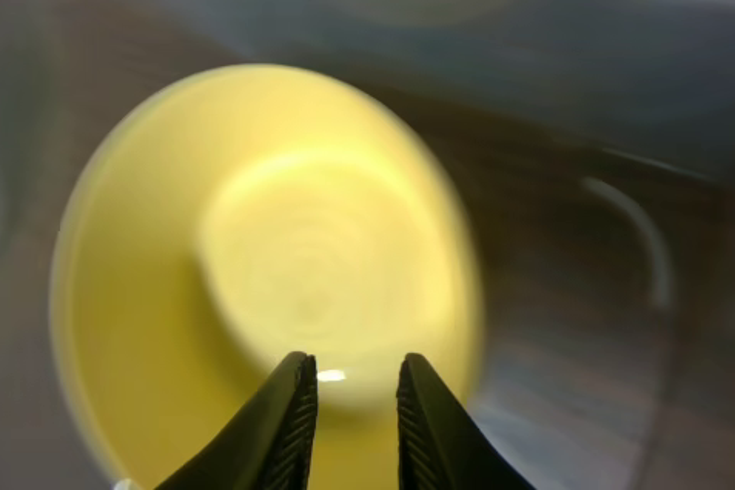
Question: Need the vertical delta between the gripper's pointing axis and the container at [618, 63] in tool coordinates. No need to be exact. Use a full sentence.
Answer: For the arm to point straight at the container at [618, 63], its up/down shift in the gripper's own frame is 5 cm up.

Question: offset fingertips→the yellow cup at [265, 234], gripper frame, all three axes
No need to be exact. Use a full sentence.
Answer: In the end effector's own frame, reaching the yellow cup at [265, 234] takes a move of 3 cm left, 0 cm up and 6 cm forward.

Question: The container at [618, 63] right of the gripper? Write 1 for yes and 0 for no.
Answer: 1

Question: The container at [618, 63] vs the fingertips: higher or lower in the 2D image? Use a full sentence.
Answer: The container at [618, 63] is higher in the 2D image.

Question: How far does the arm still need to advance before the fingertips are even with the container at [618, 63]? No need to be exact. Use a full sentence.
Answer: The remaining forward travel before the fingers are even with the container at [618, 63] is 7 cm.

